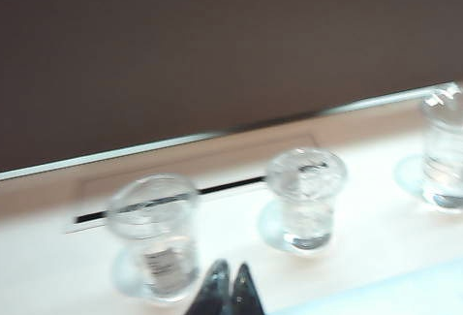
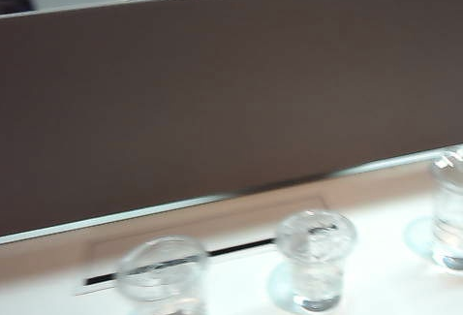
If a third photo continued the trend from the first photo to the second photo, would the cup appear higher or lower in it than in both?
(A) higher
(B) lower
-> (B) lower
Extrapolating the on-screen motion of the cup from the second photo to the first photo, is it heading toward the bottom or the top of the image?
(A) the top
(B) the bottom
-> (A) the top
